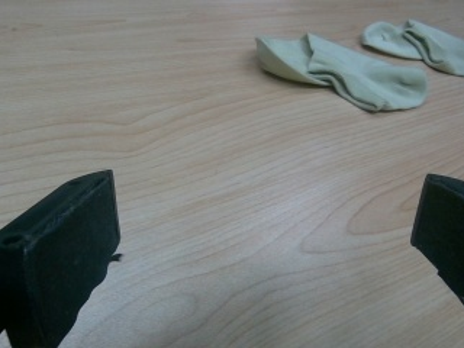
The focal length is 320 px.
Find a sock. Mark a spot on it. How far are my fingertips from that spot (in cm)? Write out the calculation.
Where the fingertips would meet: at (263, 195), depth ~ 11.4 cm
Sock: at (382, 87), depth ~ 26.2 cm
Forward = object depth - fingertip depth = 26.2 - 11.4 = 14.8 cm
Right of the fingertips ~ 11.2 cm
Down from the fingertips ~ -8.0 cm
Total distance = sqrt(forward**2 + right**2 + down**2) = sqrt(14.8**2 + 11.2**2 + (-8.0)**2) = 20.2 cm
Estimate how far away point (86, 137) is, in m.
0.19
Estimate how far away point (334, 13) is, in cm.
39.5
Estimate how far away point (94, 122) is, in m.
0.20
